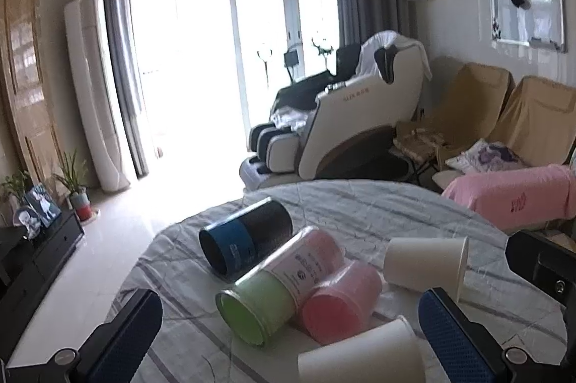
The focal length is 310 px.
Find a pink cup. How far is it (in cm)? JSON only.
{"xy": [341, 304], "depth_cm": 25.4}
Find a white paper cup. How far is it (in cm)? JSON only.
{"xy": [374, 368], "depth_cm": 18.6}
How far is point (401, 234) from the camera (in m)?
0.42
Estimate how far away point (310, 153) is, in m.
1.81
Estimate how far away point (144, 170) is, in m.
2.72
